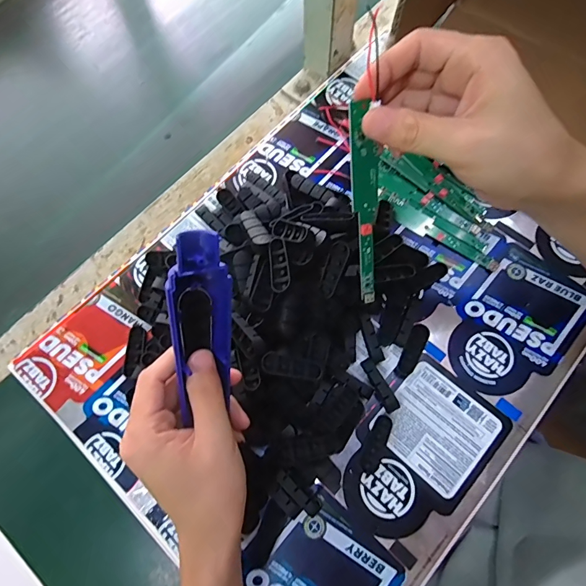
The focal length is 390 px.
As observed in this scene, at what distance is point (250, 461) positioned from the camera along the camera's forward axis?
1.059 ft

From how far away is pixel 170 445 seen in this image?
241mm

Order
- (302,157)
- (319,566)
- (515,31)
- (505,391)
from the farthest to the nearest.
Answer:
(515,31)
(302,157)
(505,391)
(319,566)

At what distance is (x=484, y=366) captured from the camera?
349 millimetres

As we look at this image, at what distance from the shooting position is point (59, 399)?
1.150 ft

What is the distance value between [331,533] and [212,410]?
0.154 metres

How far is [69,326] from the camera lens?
0.369 metres

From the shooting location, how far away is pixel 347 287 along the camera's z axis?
338mm

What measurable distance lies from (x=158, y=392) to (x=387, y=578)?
0.738 ft

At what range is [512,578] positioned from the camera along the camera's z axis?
0.351m

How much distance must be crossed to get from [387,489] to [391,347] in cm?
11.8

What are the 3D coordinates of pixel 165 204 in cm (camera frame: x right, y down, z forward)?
(-14.0, -9.6, 43.0)

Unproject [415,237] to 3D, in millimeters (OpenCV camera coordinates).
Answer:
(123, -56, 394)

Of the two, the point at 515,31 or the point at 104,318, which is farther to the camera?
the point at 515,31

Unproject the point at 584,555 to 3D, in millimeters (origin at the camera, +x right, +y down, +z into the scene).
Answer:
(234, 211, 316)

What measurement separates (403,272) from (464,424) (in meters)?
0.138

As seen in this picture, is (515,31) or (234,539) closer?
(234,539)

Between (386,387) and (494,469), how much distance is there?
4.32 inches

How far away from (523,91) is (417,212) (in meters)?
0.187

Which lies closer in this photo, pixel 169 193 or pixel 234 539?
pixel 234 539

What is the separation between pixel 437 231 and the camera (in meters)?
0.390

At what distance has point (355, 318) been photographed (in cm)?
34.6

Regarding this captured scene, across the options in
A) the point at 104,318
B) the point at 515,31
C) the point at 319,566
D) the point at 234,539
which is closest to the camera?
the point at 234,539
